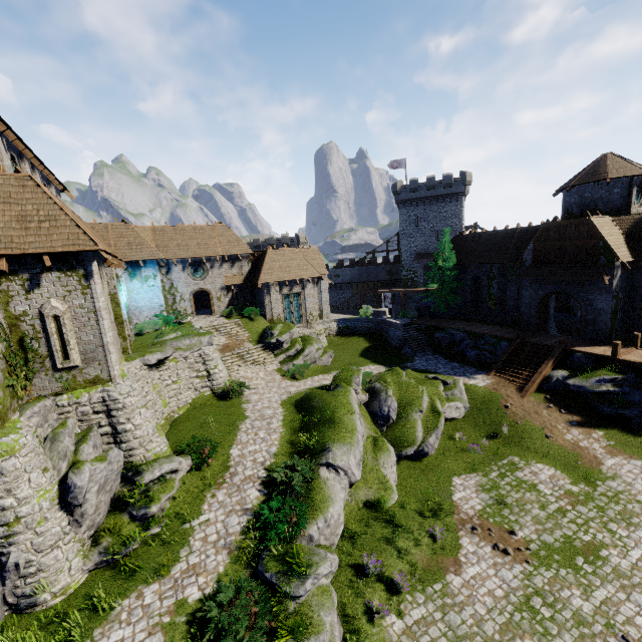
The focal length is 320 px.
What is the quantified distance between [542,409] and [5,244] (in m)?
28.4

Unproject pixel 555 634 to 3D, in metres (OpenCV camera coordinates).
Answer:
(7.17, 9.60, 9.83)

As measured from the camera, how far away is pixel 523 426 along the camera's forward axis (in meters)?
19.7

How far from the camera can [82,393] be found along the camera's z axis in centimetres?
1330

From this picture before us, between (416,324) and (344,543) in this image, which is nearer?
(344,543)

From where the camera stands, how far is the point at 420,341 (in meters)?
32.1

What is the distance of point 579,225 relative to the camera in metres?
23.3

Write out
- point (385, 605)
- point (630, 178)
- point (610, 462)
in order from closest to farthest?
1. point (385, 605)
2. point (610, 462)
3. point (630, 178)

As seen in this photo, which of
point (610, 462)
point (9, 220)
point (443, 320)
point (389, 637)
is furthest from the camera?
point (443, 320)

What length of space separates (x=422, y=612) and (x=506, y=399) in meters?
14.8

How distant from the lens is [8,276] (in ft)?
39.1

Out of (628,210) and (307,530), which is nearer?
(307,530)

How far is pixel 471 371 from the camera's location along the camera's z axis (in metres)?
25.5

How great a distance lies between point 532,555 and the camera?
40.5 ft

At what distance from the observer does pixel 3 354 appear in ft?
37.5

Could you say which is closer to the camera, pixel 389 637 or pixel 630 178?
pixel 389 637

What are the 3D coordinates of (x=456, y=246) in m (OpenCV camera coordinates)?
(15.60, -8.58, 36.84)

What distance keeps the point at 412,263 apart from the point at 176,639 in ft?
172

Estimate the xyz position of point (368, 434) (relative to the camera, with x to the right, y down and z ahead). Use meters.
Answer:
(2.76, 6.60, 18.61)

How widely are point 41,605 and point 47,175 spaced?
22159 mm

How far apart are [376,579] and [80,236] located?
17.1 metres

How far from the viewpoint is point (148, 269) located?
2716 centimetres

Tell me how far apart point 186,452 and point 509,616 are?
44.9ft
